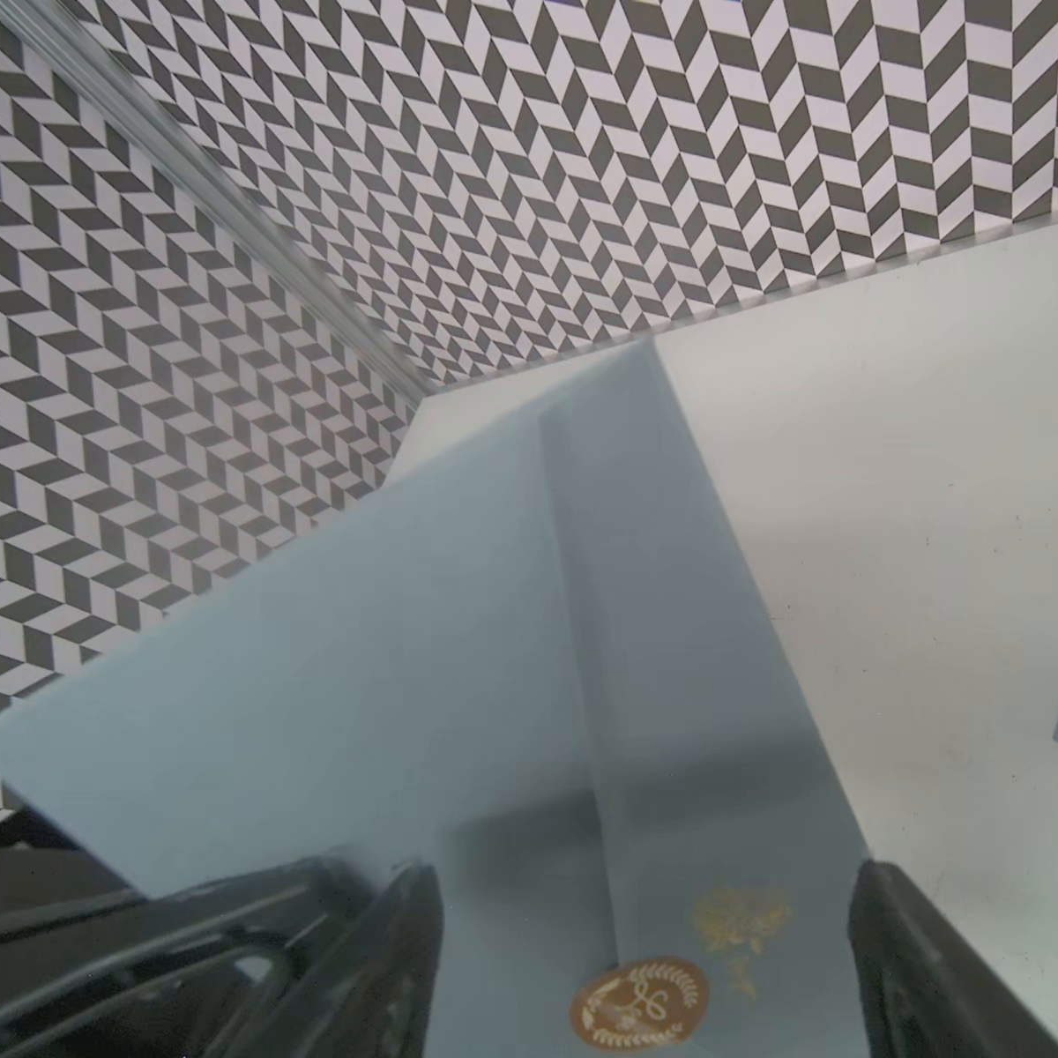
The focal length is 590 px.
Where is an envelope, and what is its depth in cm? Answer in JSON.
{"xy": [368, 659], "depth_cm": 8.1}
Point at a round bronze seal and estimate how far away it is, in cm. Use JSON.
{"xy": [639, 1003], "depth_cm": 10.8}
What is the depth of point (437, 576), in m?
0.078
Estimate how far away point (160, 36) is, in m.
0.481
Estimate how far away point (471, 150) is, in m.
0.489
